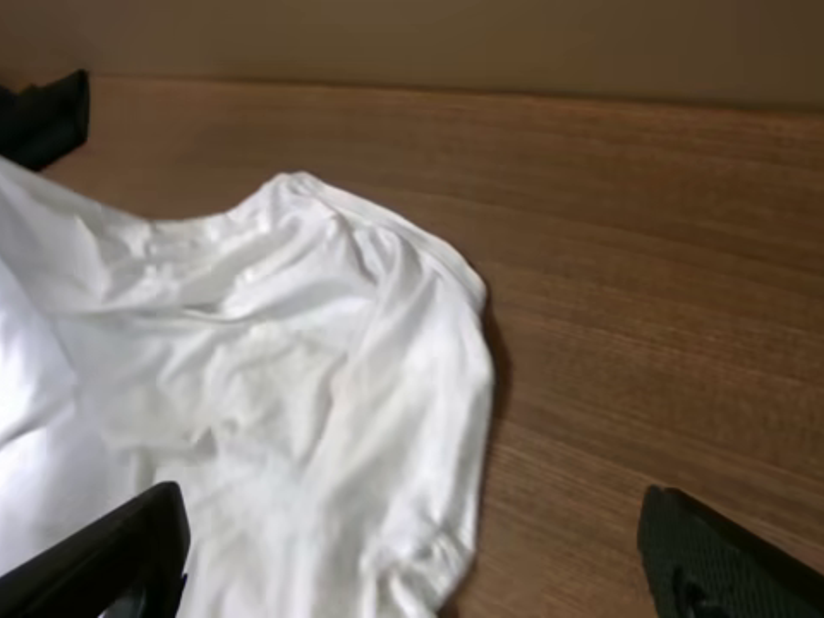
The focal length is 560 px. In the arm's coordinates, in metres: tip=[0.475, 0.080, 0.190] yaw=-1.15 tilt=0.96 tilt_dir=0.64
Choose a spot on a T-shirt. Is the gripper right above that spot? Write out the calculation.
T-shirt: pixel (234, 352)
Going straight down, the gripper lands at: (550, 573)
Offset right in the picture ≈ -0.203 m
Offset up in the picture ≈ 0.139 m
Picture right, in the arm's axes = (cos(yaw), sin(yaw)) = (cos(-1.15), sin(-1.15)) = (0.408, -0.913)
Picture up, in the arm's axes = (-sin(yaw), cos(yaw)) = (0.913, 0.408)
Move = offset right · picture right + offset up · picture up = -0.203 · (0.408, -0.913) + 0.139 · (0.913, 0.408) = (0.044, 0.242) m
Goal = tip + move = (0.475, 0.080) + (0.044, 0.242) = (0.519, 0.322) m
Distance to move = √(0.044² + 0.242²) = 0.246 m
Lined up (within 0.02 m)? 0.246 ≥ 0.02, so no
